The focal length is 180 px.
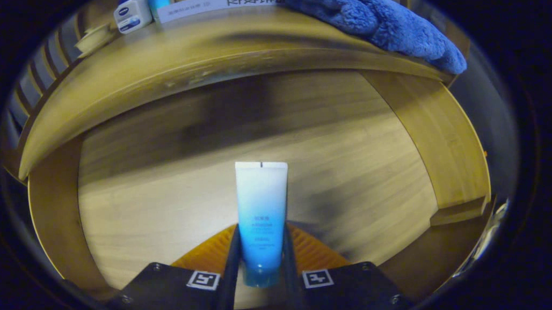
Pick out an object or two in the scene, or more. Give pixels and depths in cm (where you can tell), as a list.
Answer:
- tabletop (195, 53): 6.2 cm
- open drawer (141, 198): 14.7 cm
- blue towel (377, 15)
- small white jar (131, 14)
- white box (216, 3)

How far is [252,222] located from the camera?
0.116 m

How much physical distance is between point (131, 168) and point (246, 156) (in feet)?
0.479

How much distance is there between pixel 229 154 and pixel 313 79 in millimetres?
172

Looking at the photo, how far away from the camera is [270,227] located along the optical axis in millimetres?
117

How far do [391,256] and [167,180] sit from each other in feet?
0.899

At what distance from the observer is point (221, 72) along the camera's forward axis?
0.215 feet

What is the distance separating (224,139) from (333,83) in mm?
180

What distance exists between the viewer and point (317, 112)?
0.206 m

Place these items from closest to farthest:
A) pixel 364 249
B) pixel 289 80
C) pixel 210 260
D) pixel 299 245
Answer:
pixel 210 260 → pixel 299 245 → pixel 364 249 → pixel 289 80

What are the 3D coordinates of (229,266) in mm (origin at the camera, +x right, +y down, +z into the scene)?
(-25, 70, 75)

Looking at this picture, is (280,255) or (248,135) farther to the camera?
(248,135)

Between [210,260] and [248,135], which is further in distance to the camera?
[248,135]

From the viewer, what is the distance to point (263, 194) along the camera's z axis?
11.6 cm

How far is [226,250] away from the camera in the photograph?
9.3 cm

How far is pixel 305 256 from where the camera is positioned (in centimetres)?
8.6

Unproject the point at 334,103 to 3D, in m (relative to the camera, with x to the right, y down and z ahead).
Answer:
(0.077, -0.078, 0.214)

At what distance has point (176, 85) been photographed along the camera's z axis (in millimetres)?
61
